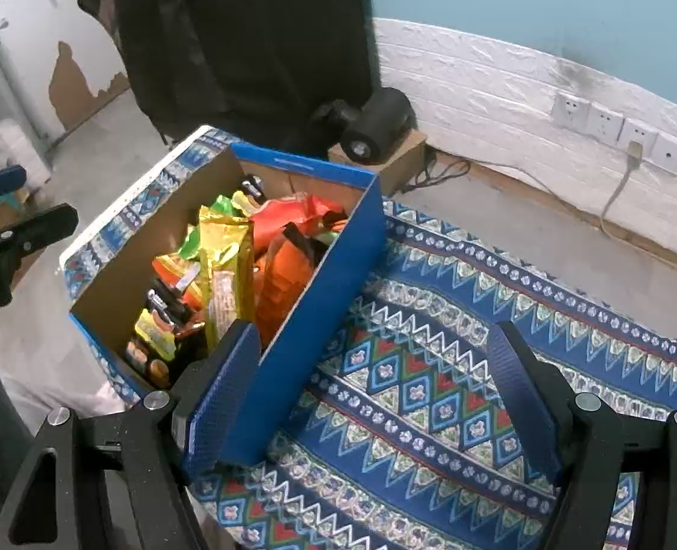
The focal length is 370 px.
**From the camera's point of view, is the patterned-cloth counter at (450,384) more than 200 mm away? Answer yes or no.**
yes

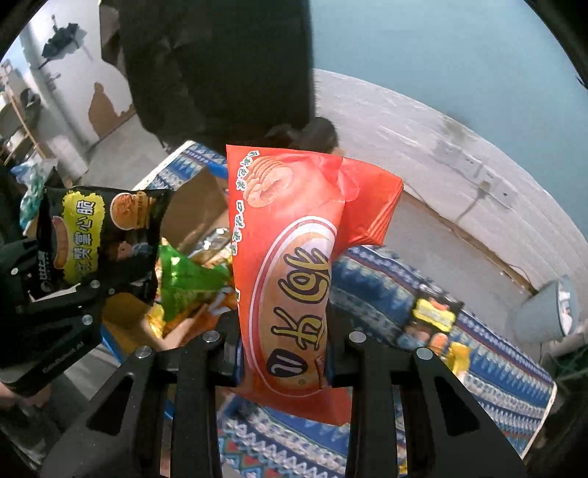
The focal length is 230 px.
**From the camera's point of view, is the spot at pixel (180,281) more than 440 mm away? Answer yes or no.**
no

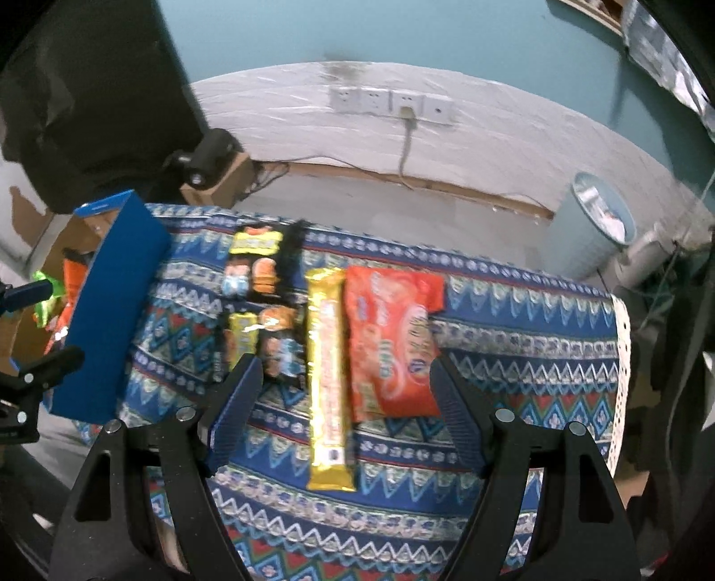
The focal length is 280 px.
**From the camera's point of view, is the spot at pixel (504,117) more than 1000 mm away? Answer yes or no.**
no

